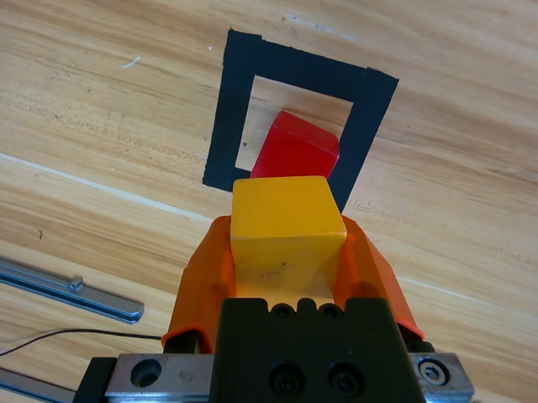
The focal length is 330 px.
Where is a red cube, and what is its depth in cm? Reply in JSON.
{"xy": [295, 150], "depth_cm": 17.5}
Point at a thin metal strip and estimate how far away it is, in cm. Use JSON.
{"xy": [67, 289], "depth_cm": 30.2}
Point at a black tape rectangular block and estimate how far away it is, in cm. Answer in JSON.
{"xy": [237, 110], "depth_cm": 21.1}
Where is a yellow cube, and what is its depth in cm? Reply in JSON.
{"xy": [288, 222], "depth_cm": 12.2}
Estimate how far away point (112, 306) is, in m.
0.300
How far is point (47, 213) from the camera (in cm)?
27.8
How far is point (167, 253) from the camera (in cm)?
27.7
